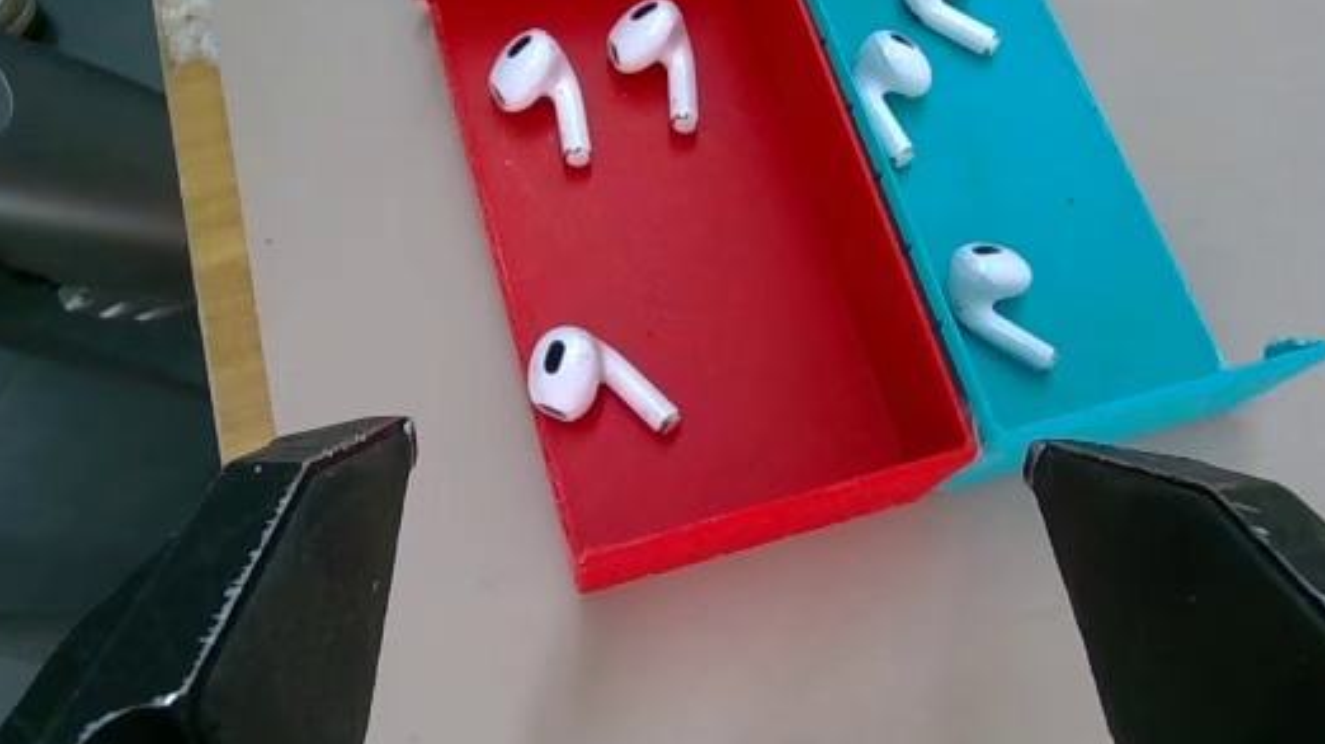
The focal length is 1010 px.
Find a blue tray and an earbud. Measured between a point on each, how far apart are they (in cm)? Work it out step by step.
Blue tray: at (1019, 166), depth: about 23.9 cm
Earbud: at (529, 69), depth: about 22.4 cm
Difference across the image: about 11.6 cm
Depth difference = 23.9 - 22.4 = 1.5 cm
Total distance = sqrt(difference across the image^2 + depth difference^2) = sqrt(11.6^2 + 1.5^2) = 11.7 cm
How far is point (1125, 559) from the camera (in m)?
0.09
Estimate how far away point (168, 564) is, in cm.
6.5
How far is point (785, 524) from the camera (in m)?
0.19
